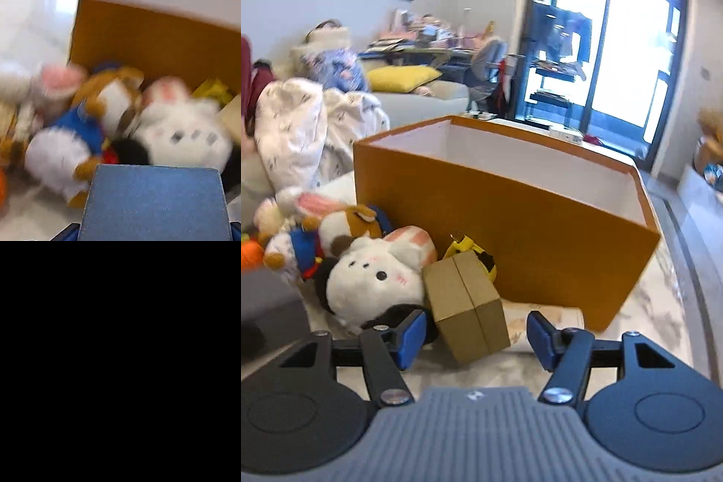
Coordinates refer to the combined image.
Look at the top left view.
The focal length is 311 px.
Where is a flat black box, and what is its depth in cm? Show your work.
Pixel: (155, 222)
Edge pixels: (78, 234), (232, 239)
Apparent span = sqrt((232 - 78)^2 + (239 - 234)^2) = 154 px
Physical span: about 5.6 cm
Depth = focal length * physical span / apparent span = 311 * 5.6 / 154 = 11.3 cm
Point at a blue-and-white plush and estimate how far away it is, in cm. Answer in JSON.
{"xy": [68, 144], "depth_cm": 19.7}
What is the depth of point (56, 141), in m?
0.197
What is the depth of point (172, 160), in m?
0.231
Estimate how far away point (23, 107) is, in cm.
20.9
